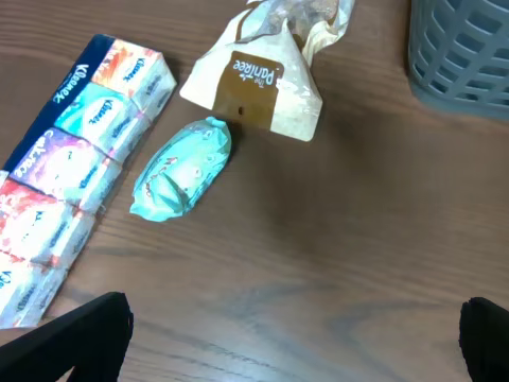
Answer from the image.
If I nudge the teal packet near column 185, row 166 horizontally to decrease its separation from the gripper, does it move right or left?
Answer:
right
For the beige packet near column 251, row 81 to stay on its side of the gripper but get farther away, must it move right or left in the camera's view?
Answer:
left
